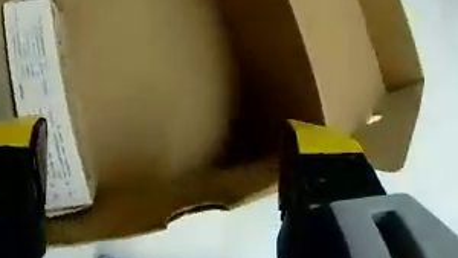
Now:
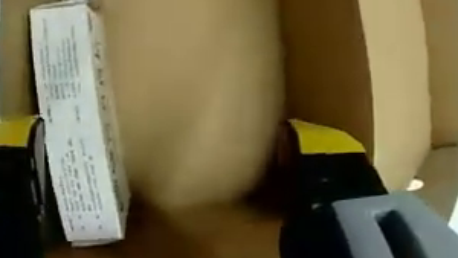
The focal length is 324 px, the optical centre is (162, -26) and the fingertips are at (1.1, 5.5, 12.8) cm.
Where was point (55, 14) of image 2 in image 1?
[25, 6]
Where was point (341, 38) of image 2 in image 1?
[277, 15]
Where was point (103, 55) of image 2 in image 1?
[64, 44]
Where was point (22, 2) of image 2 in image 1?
out of view
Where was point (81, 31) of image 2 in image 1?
[46, 20]
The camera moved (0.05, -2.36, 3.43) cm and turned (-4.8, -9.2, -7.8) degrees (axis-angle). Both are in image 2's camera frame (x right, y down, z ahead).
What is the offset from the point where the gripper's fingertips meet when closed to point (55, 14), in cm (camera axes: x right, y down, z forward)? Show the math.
Same point in image 1: (25, 6)
Lens distortion: large, but it mostly cancels out here
Without the rotation = (25, 6) rotated by (4.8, 9.2, 7.8) degrees = (82, -37)
Parallax in y = -37 − 14 = -51 px
Pixels from centre = -37 − (-26) = -11 px
Depth = (focal length × move down − pixels from centre × move ahead) ÷ parallax = (324 × (-2.36) − (-11) × 3.43) ÷ (-51) = (-764.64 − (-37.73)) ÷ (-51) = -726.91 ÷ (-51) = 14.3 cm
Right of the camera ≈ -4.9 cm
Down from the camera ≈ 1.8 cm
From the fingertips = (right, down, depth) − fingertips = (-4.9, 1.8, 14.3) − (1.1, 5.5, 12.8) = (-6.0, -3.7, 1.5) cm
Between the fingers? no
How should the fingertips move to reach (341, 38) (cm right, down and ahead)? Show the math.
Same point in image 1: (277, 15)
Lens distortion: too large to triangulate
Depth ≈ 13.8 cm
Right of the camera ≈ 8.7 cm
Down from the camera ≈ 3.1 cm
From the fingertips = (right, down, depth) − fingertips = (8.7, 3.1, 13.8) − (1.1, 5.5, 12.8) = (7.6, -2.4, 1.0) cm
Between the fingers? no
